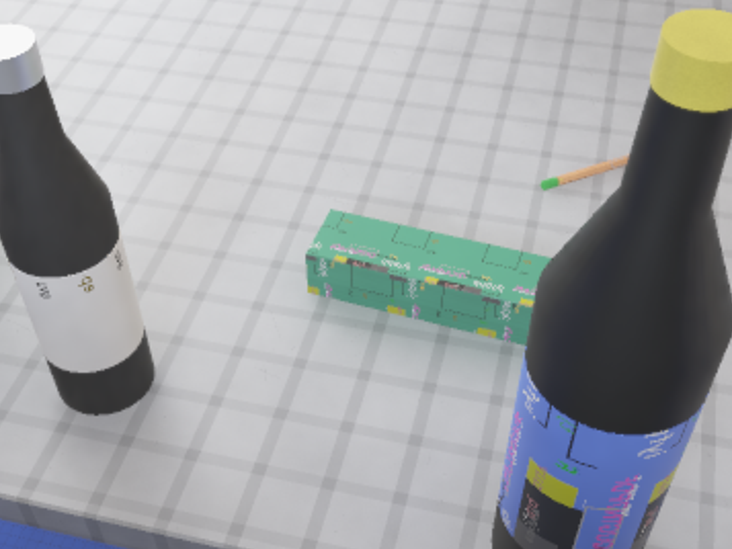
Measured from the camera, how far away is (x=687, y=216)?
0.33m

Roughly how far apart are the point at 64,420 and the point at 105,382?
4.2 cm

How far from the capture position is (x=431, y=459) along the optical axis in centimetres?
55.2

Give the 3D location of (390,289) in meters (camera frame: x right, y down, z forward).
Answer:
(0.016, 0.010, 0.620)

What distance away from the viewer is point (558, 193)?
0.72m

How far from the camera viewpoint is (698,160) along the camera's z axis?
1.039 feet

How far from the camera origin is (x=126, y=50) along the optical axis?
2.835ft

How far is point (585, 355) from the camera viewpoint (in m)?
0.36

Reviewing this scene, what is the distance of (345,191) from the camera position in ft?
2.38

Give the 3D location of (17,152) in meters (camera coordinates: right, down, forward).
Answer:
(-0.163, -0.057, 0.458)

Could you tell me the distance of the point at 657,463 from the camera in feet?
1.31

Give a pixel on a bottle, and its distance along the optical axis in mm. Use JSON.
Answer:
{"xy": [626, 334], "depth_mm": 351}

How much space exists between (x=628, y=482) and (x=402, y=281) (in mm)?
239
